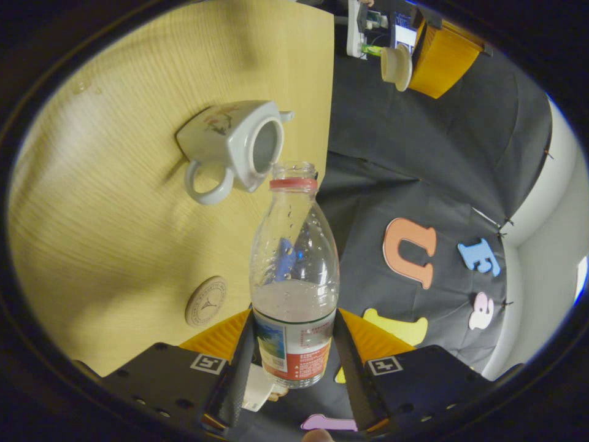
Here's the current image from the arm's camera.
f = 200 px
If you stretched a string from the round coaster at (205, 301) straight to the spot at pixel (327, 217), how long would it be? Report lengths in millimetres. 574
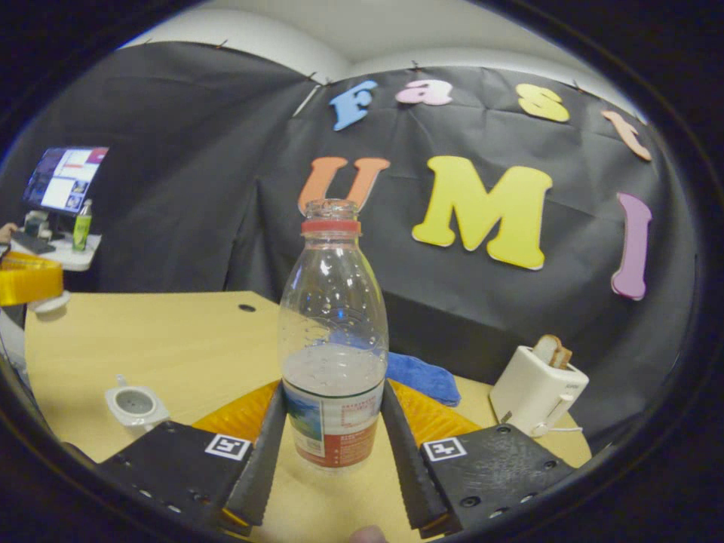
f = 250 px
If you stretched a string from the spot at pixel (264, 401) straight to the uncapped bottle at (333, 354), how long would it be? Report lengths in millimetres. 51
